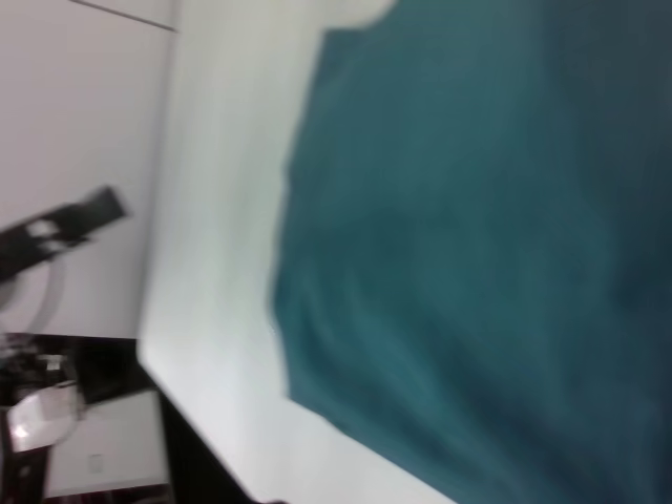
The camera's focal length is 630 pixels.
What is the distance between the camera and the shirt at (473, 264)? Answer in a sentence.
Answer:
Seen from the camera, the shirt at (473, 264) lies at a depth of 29.3 cm.
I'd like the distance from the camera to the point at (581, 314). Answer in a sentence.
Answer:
Along the camera's viewing axis, the point at (581, 314) is 23.8 cm out.
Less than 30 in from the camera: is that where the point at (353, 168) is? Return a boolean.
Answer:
True
